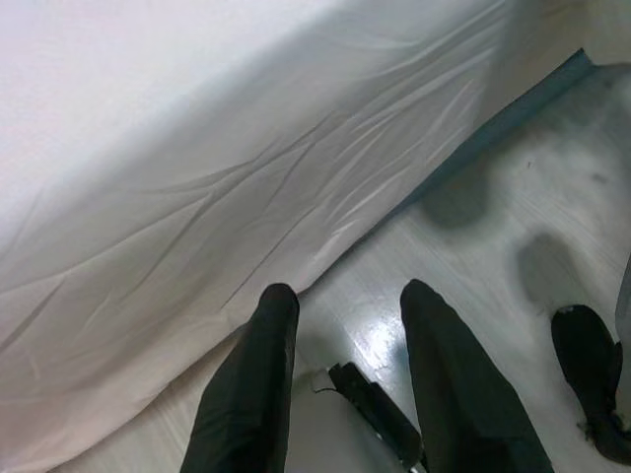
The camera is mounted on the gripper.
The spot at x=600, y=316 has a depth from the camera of 532 mm.
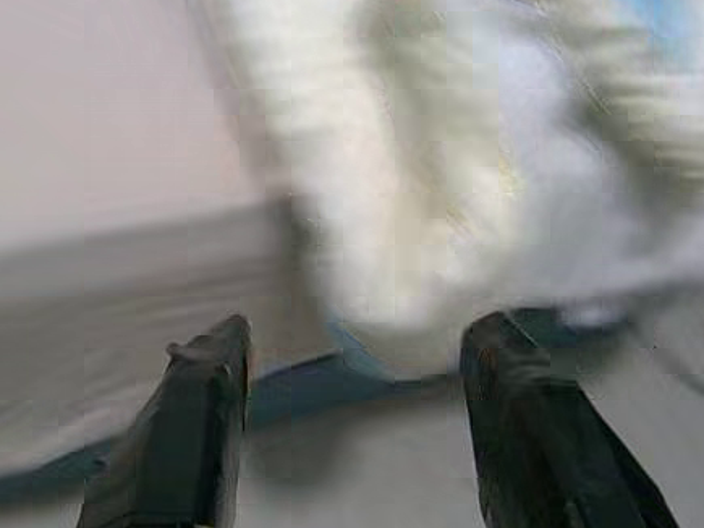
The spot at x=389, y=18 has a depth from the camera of 499 mm.
